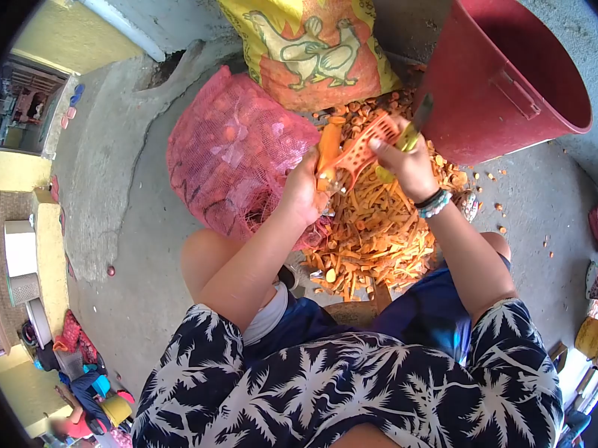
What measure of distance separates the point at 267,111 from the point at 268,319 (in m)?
0.565

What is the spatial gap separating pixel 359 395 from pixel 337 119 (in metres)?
0.807

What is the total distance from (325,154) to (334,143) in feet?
0.078

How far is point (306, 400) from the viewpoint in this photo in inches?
6.13

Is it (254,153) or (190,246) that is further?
(254,153)

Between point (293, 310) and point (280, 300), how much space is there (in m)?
0.032

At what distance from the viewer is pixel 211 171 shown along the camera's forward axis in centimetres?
64.1

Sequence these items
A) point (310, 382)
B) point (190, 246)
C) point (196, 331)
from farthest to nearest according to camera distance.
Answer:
point (190, 246)
point (196, 331)
point (310, 382)

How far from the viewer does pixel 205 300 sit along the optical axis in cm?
29.5

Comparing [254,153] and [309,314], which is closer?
[309,314]

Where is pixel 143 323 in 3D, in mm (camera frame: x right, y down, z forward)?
(-922, 574, 1023)

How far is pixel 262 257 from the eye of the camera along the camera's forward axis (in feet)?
0.959

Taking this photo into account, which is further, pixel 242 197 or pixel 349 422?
pixel 242 197

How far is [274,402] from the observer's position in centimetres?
14.2

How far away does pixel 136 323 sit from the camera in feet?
3.418

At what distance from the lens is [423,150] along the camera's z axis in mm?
250

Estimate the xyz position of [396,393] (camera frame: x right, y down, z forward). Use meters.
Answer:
(0.090, 0.162, 0.160)

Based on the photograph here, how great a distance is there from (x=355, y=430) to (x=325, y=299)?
662mm

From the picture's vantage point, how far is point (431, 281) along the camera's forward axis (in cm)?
35.2

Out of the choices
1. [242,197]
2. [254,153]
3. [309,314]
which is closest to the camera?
[309,314]

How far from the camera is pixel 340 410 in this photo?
14.9cm

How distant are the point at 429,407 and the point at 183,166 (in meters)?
0.775

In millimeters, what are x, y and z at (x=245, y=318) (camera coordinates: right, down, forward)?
(-78, 134, 302)
